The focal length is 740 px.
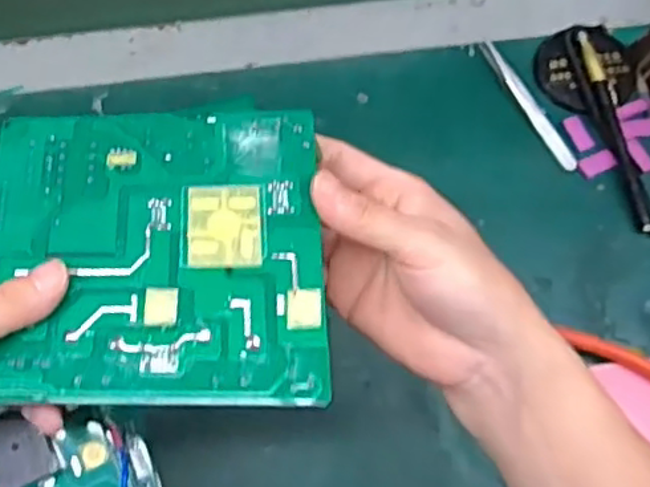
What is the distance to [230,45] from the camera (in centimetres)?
55.1

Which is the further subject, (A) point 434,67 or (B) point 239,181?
(A) point 434,67

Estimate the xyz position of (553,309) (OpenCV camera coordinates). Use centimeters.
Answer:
(14.5, 4.0, 53.4)

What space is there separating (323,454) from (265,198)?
0.23 m

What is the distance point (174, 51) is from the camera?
0.55m

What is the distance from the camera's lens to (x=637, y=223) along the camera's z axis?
552 mm

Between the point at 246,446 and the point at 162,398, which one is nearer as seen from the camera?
the point at 162,398

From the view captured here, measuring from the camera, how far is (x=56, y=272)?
267 mm

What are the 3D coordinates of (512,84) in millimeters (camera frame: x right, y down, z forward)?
(136, -120, 570)

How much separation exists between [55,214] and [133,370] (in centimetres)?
7.0

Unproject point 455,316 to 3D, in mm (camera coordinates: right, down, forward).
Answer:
(45, 25, 289)

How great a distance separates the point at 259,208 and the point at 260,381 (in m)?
0.07

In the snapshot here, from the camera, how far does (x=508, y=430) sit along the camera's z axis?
0.31 m

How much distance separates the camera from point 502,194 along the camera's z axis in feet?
1.80

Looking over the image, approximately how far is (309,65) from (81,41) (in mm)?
178

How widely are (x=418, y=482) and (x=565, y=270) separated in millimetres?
172

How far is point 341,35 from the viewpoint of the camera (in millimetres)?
564

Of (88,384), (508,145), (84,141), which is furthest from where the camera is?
(508,145)

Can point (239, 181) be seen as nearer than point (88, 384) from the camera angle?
No

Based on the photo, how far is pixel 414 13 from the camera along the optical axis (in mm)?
579

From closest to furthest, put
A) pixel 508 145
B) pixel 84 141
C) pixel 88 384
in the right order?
pixel 88 384, pixel 84 141, pixel 508 145

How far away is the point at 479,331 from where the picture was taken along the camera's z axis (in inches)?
11.32

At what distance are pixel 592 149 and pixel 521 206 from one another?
0.221 feet
